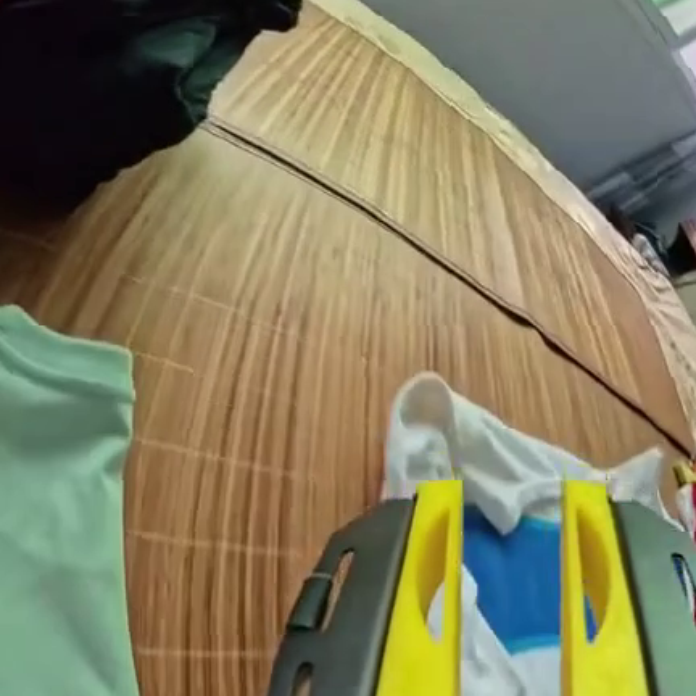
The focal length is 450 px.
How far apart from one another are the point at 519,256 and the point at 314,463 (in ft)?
2.228

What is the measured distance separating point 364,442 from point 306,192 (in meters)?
0.328

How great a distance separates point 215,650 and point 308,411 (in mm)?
208

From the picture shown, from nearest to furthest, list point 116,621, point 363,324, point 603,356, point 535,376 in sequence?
point 116,621, point 363,324, point 535,376, point 603,356

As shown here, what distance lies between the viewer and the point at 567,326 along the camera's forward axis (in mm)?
849

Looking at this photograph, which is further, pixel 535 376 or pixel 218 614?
pixel 535 376

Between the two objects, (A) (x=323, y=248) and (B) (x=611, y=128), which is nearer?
(A) (x=323, y=248)

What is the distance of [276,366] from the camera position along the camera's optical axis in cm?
41.3

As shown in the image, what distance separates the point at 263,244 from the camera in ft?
1.605

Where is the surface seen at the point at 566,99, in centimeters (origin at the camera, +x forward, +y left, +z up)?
(206.2, -96.6, 135.4)

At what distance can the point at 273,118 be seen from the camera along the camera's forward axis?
63.0cm

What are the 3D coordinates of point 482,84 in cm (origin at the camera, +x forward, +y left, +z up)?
(206.8, -53.2, 132.6)

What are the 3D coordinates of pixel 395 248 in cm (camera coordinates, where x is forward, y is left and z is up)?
(62.4, -5.8, 13.3)

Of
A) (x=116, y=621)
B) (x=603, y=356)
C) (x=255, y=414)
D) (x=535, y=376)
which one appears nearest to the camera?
(x=116, y=621)

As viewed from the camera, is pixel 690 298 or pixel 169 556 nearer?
pixel 169 556

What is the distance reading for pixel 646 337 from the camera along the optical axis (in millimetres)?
1264

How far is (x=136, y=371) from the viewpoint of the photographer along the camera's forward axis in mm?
341

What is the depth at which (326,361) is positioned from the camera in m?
0.446

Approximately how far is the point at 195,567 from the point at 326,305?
0.943 feet

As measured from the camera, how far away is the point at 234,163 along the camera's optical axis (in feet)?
1.750

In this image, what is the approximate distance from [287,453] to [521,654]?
0.996 feet

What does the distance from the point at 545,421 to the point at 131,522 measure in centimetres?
55.1

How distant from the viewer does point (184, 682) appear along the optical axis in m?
0.230
